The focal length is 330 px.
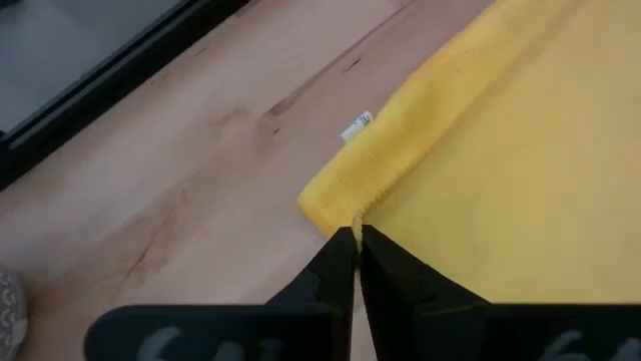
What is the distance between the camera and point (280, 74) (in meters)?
0.221

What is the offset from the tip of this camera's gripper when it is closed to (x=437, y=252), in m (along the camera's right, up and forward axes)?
(0.043, -0.013, 0.042)

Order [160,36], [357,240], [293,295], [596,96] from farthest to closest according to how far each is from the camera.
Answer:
[160,36]
[596,96]
[357,240]
[293,295]

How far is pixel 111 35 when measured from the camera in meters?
0.243

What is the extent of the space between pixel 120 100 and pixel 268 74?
12.1cm

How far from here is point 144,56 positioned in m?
0.238

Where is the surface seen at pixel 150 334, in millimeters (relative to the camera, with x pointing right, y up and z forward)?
(-19, -17, 36)

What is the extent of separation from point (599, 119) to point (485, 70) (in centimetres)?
6.0

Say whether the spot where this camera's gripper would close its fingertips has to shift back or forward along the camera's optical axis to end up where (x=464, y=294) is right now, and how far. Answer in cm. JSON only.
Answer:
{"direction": "back", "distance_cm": 4.8}

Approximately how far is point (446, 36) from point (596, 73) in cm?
8.2

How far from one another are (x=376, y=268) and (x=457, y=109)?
126mm

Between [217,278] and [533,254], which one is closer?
[533,254]

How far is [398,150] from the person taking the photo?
0.164 metres

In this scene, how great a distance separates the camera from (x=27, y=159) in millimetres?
240

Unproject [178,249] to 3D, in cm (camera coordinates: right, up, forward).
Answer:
(-8.7, -3.9, 19.4)

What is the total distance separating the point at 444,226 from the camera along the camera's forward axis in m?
0.155

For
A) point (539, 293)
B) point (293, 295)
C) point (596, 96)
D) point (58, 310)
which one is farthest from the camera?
point (58, 310)

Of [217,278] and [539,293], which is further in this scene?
[217,278]

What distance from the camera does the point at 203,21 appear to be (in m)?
0.245

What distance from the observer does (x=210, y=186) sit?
8.02 inches

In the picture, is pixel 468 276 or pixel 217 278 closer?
pixel 468 276

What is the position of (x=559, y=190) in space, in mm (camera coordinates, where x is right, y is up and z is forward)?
(112, -3, 153)

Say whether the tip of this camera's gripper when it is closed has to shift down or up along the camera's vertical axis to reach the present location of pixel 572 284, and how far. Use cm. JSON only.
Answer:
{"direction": "down", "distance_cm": 2.5}

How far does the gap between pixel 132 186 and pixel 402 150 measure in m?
0.177

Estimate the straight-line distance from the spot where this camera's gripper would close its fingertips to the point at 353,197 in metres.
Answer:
0.048

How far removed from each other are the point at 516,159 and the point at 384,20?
12.7 cm

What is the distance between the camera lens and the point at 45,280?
0.207 meters
